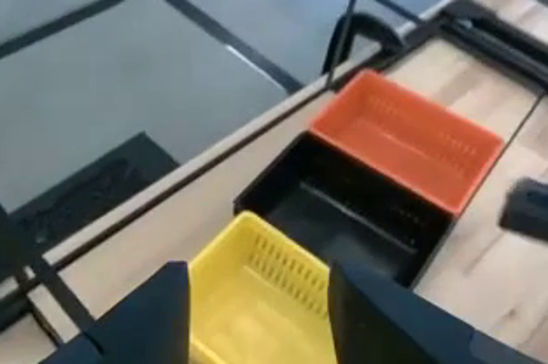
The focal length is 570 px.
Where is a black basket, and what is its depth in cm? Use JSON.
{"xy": [351, 216], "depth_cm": 55.1}
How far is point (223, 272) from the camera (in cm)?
48.9
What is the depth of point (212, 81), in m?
1.98
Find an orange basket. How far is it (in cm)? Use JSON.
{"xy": [429, 147], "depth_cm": 56.6}
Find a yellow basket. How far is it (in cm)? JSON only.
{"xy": [261, 342], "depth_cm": 47.1}
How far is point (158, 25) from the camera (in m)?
2.17
